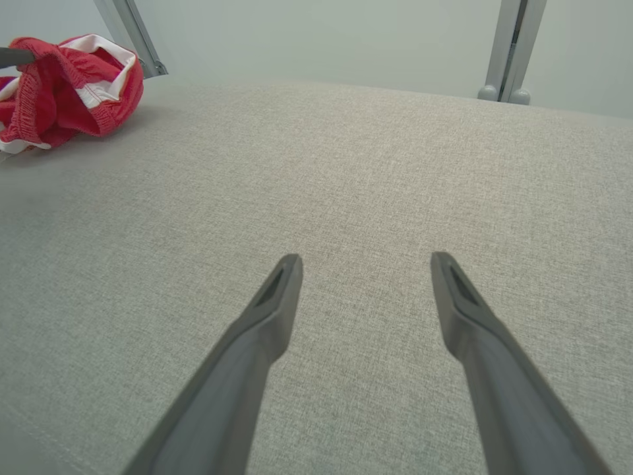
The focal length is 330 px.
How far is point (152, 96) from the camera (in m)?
0.48
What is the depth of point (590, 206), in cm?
25.8
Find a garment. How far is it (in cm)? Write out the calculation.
Position in the image: (74, 91)
Endpoints: (24, 37), (47, 148)
Apparent size = sqrt((47 - 24)^2 + (148 - 37)^2) = 113 px
Real size: about 12.7 cm
Depth = focal length * real size / apparent size = 330 * 12.7 / 113 = 37.1 cm
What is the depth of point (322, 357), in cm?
19.8
